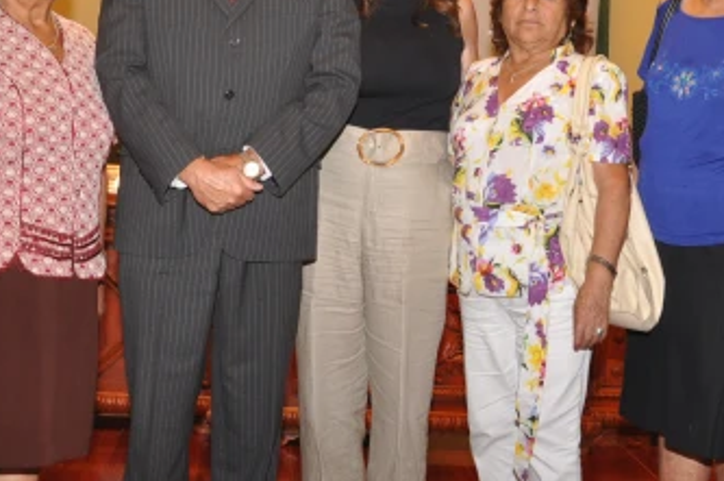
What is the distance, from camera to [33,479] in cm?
288

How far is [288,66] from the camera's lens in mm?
2800

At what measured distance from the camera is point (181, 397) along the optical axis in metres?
2.84

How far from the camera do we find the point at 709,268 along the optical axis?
2.94 m

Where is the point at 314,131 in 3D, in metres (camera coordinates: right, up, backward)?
(-0.10, 0.22, -2.74)

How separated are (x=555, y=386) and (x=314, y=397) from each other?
0.53 metres

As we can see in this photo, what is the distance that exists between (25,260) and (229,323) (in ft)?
1.44

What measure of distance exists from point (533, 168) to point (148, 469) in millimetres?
1031

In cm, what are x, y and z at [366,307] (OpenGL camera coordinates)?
(1, -15, -305)

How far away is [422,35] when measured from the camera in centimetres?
303

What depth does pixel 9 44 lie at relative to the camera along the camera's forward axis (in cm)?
266

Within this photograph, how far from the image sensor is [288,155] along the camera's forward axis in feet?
8.94

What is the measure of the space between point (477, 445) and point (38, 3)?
137 cm

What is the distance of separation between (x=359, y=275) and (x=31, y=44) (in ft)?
2.85

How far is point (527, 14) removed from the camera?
3.02 meters

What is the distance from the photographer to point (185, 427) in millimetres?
2865

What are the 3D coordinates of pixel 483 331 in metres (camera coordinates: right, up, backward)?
(0.27, -0.20, -3.07)

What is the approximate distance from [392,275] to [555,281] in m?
0.35
